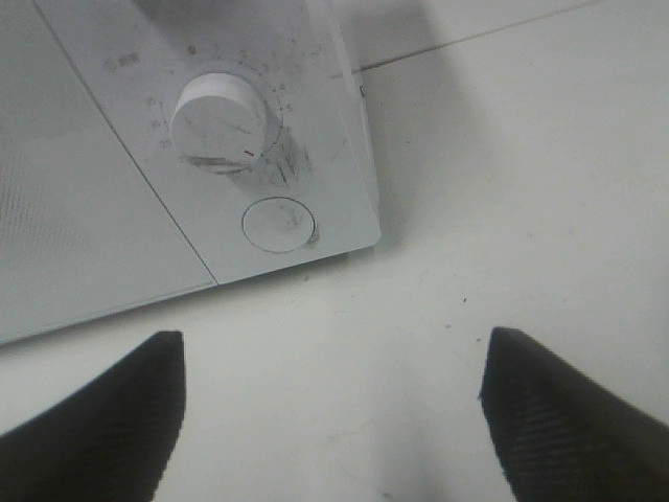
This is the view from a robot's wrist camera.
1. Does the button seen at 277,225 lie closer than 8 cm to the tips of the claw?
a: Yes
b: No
b
